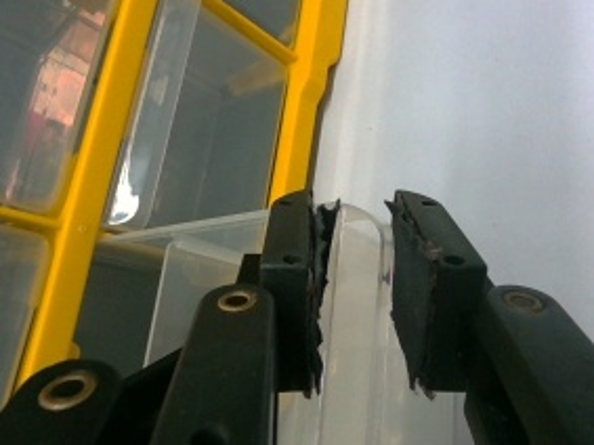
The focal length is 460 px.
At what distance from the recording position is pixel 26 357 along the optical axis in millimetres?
155

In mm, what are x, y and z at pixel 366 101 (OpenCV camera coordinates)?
(37, -64, 241)

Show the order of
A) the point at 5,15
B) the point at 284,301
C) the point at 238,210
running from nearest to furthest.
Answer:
the point at 284,301 < the point at 5,15 < the point at 238,210

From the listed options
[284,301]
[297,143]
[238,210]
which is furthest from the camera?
[297,143]

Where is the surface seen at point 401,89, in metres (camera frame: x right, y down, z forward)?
(0.053, -0.067, 0.226)

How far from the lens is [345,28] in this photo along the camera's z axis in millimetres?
269

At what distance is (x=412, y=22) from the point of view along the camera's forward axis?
0.763 ft

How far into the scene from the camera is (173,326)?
16.8cm

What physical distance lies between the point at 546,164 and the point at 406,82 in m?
0.085

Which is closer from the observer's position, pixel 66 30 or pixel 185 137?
pixel 66 30

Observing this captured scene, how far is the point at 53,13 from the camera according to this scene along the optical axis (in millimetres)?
169

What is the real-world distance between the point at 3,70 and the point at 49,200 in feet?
0.152

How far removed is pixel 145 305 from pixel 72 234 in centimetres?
4.0

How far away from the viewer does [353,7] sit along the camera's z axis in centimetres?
26.7

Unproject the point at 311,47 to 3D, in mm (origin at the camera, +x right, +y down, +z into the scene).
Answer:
(8, -97, 250)

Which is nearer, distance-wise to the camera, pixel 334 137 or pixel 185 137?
pixel 185 137

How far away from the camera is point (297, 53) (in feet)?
0.834

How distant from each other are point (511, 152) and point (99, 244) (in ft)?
0.533

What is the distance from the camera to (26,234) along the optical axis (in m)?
0.158

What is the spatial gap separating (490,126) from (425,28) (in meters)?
0.071

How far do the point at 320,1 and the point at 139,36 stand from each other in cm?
11.6

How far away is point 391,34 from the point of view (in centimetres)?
24.1

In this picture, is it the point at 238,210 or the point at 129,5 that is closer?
the point at 129,5
